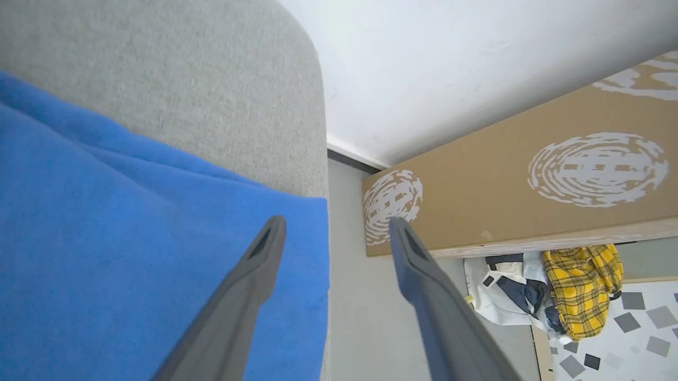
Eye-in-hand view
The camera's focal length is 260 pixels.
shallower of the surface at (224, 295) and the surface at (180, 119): The surface at (224, 295)
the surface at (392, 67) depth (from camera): 452 mm
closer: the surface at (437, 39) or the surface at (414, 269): The surface at (414, 269)
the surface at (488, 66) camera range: 437 mm
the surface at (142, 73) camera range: 162 mm
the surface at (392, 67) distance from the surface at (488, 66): 163 mm
